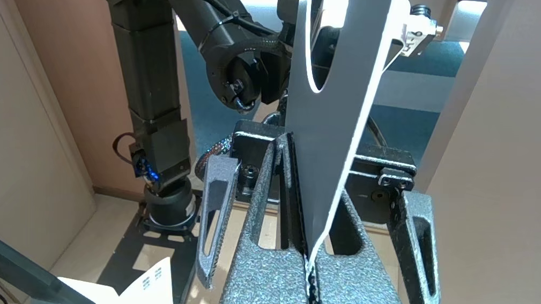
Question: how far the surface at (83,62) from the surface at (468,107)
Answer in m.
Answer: Around 1.040 m

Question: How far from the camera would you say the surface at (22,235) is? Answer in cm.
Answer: Around 97.0 cm

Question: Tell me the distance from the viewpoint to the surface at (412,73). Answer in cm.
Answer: Around 230.8 cm

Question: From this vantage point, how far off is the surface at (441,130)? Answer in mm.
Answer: Around 1059 mm

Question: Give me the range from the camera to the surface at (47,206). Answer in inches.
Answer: Around 41.3 in

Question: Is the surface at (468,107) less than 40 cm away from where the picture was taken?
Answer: Nope

